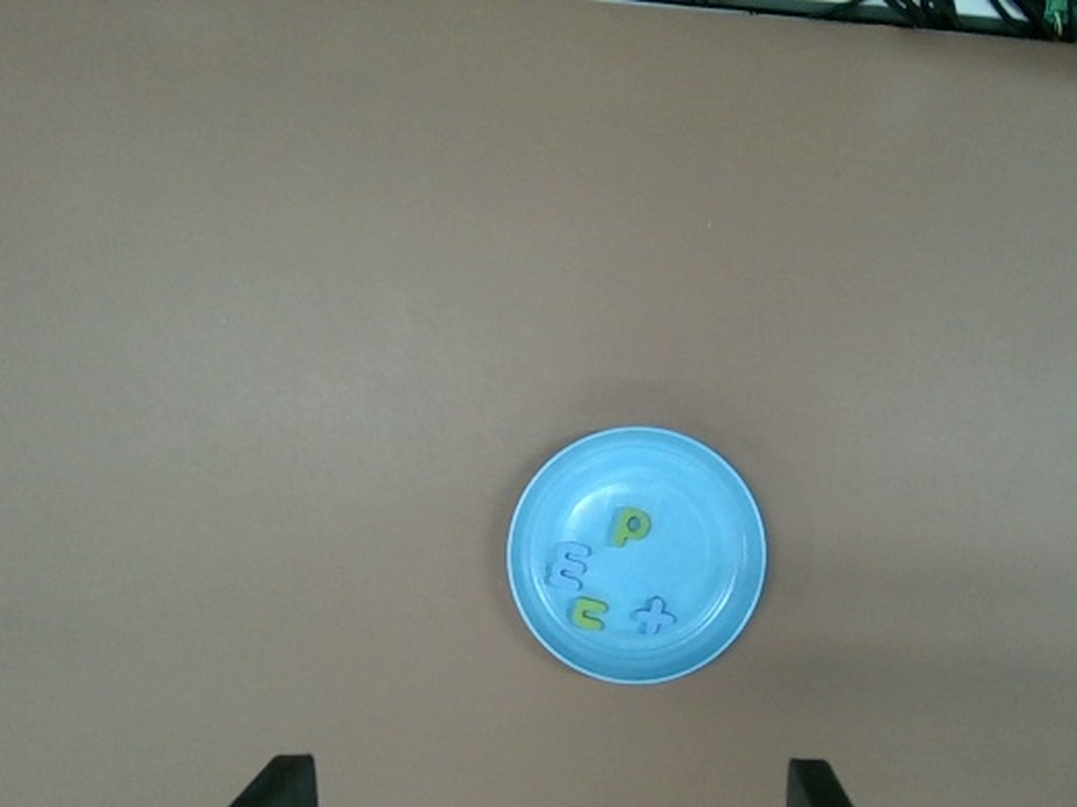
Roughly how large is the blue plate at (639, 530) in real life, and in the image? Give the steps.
True size ≈ 19.8 cm
Edge pixels: (509, 554), (765, 554)
Size in pixels = 765 − 509 = 256 px
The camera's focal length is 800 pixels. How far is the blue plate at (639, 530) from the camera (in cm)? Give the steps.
Distance = focal length × true size ÷ size in pixels = 800 × 19.8 ÷ 256 = 61.9 cm
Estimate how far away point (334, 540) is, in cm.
63.3
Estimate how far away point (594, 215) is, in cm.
62.9
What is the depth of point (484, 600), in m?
0.639
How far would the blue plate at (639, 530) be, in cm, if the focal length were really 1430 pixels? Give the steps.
Distance = focal length × true size ÷ size in pixels = 1430 × 19.8 ÷ 256 = 110.6 cm
